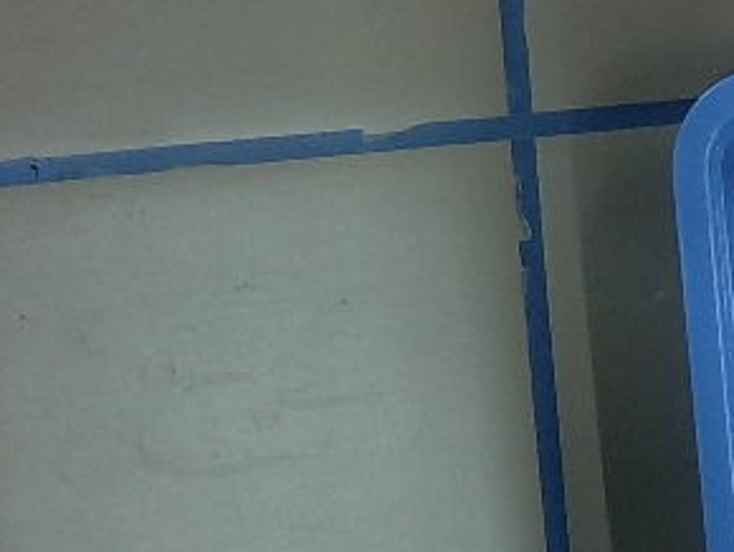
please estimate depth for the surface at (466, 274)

approx. 481 mm

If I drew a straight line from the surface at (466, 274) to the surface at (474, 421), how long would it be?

approx. 62 mm

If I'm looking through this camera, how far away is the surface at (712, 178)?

approx. 447 mm

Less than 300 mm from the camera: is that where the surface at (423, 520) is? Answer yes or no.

no

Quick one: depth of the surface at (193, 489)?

approx. 501 mm

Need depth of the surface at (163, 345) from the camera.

approx. 494 mm

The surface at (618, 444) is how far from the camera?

approx. 484 mm

